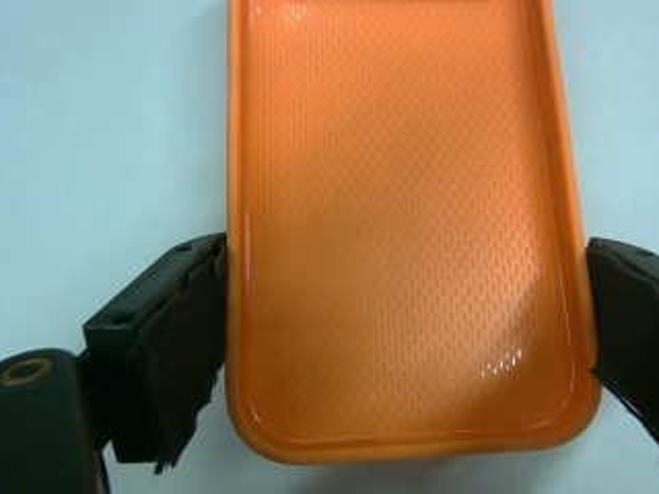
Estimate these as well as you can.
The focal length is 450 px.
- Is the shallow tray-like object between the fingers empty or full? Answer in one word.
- Empty
- The spot @ (406, 221) — depth?
- 9.2cm
- How far off is the spot at pixel (437, 414) from whoever took this picture?
- 8.4cm
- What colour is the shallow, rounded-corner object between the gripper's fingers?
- It is orange.
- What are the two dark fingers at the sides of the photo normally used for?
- They are used for gripping and holding objects.
